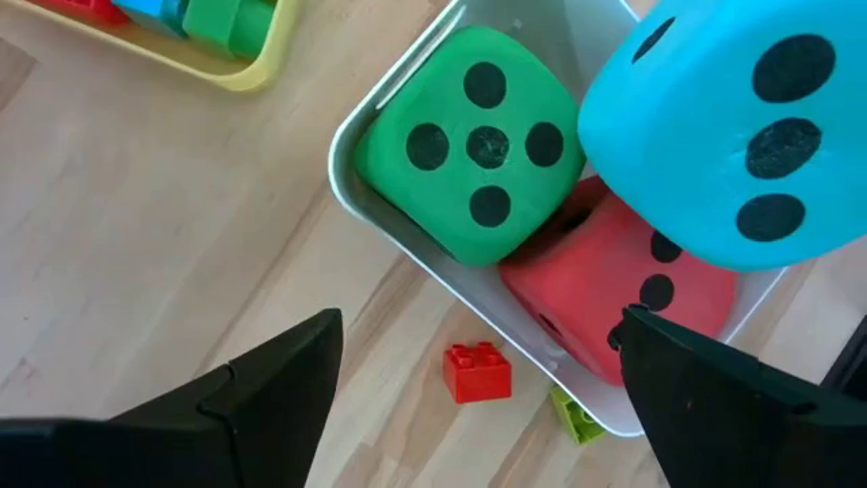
Operator: How much is the width of the green die?
1: 7.7 centimeters
2: 4.9 centimeters
Robot: 1: 7.7 centimeters
Operator: Tell me how wide the small red brick is.
1: 1.0 centimeters
2: 8.0 centimeters
3: 3.9 centimeters
4: 2.0 centimeters
Robot: 3: 3.9 centimeters
Operator: Along the viewing direction, how far away is the small red brick?
1: 23.8 centimeters
2: 42.7 centimeters
3: 13.2 centimeters
Robot: 1: 23.8 centimeters
